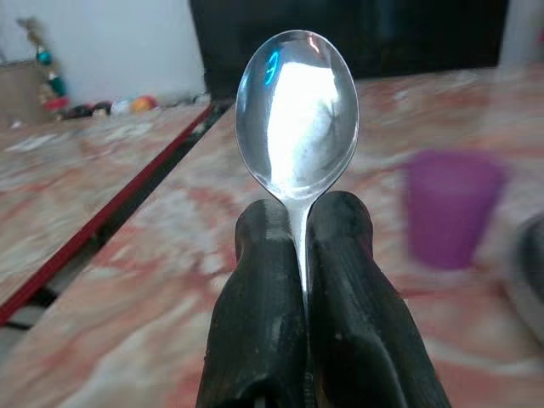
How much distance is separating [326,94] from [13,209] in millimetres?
648

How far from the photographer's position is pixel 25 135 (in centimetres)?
110.9

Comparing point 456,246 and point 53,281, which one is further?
point 53,281

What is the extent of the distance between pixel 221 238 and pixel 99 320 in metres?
0.135

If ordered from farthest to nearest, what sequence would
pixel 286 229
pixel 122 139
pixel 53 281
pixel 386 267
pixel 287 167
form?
pixel 122 139, pixel 53 281, pixel 386 267, pixel 287 167, pixel 286 229

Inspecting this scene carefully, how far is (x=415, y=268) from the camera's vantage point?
28.1 cm

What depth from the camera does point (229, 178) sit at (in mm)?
491

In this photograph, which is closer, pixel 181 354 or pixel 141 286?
pixel 181 354

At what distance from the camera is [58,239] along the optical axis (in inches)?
17.79

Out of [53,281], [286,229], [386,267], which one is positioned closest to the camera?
[286,229]

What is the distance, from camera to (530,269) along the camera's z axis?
8.52 inches

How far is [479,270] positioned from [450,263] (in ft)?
0.089

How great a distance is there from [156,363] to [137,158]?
50.6cm

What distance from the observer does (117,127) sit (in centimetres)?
94.7

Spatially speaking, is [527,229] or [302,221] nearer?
[302,221]

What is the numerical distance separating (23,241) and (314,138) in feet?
1.656

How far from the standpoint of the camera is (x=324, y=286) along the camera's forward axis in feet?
0.224

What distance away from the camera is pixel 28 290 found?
0.376 meters

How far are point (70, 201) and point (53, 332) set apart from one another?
31.1 cm

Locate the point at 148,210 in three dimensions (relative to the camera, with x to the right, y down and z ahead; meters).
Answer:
(-0.165, 0.008, 0.452)

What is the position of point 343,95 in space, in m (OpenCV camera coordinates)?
(0.022, -0.034, 0.109)

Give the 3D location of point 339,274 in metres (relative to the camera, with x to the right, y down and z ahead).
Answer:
(0.013, 0.014, 0.068)

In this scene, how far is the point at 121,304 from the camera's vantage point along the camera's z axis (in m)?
0.310
